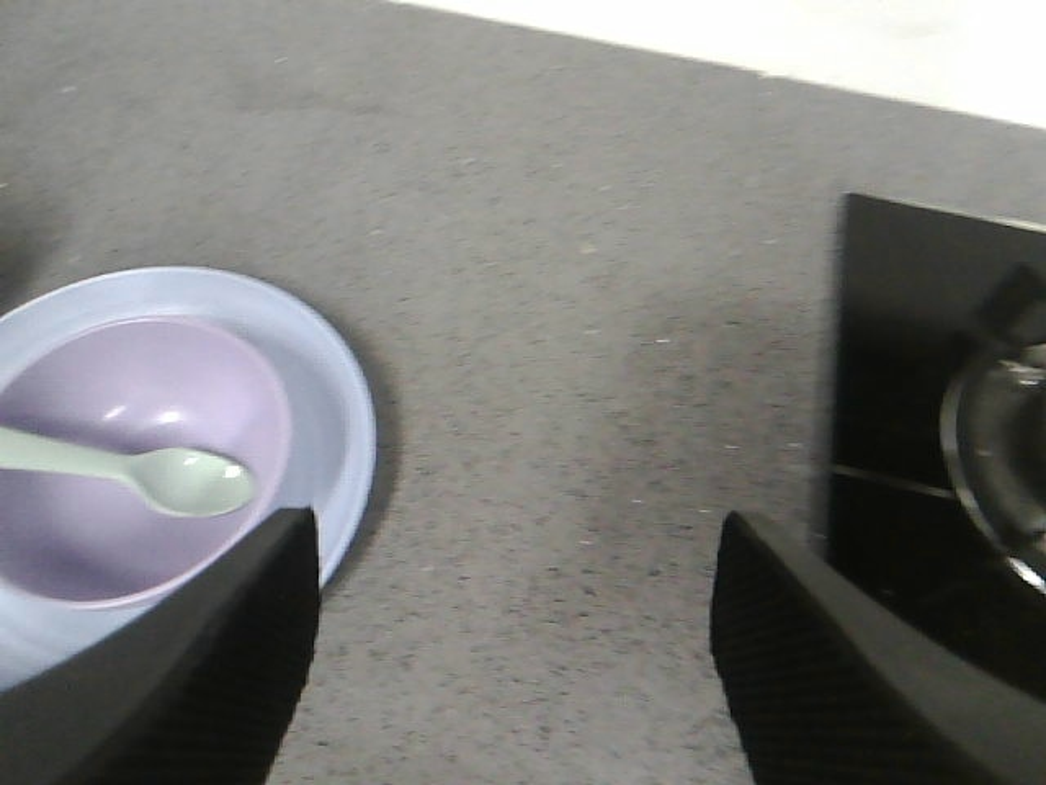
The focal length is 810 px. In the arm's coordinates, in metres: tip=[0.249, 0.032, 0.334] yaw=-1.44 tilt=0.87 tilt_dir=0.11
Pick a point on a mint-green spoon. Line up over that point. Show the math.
Mint-green spoon: pixel (187, 483)
Spot straight below the gripper: (489, 726)
Offset right in the image ~ -0.144 m
Offset up in the image ~ 0.101 m
Image right, in the arm's axes = (cos(yaw), sin(yaw)) = (cos(-1.44), sin(-1.44)) = (0.130, -0.991)
Image up, in the arm's axes = (-sin(yaw), cos(yaw)) = (0.991, 0.130)
Move = offset right * image right + offset up * image up = -0.144 * (0.130, -0.991) + 0.101 * (0.991, 0.130) = (0.081, 0.156) m
New position = tip + move = (0.249, 0.032) + (0.081, 0.156) = (0.330, 0.188) m
Length of the move = sqrt(0.081**2 + 0.156**2) = 0.176 m
Lined up before moving (within 0.02 m)? 0.176 >= 0.02, so no
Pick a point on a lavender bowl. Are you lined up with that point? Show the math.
Lavender bowl: pixel (136, 385)
Spot straight below the gripper: (489, 726)
Offset right in the image ~ -0.178 m
Offset up in the image ~ 0.149 m
Image right, in the arm's axes = (cos(yaw), sin(yaw)) = (cos(-1.44), sin(-1.44)) = (0.130, -0.991)
Image up, in the arm's axes = (-sin(yaw), cos(yaw)) = (0.991, 0.130)
Move = offset right * image right + offset up * image up = -0.178 * (0.130, -0.991) + 0.149 * (0.991, 0.130) = (0.125, 0.196) m
New position = tip + move = (0.249, 0.032) + (0.125, 0.196) = (0.374, 0.228) m
Length of the move = sqrt(0.125**2 + 0.196**2) = 0.232 m
Lined up (within 0.02 m)? 0.232 >= 0.02, so no
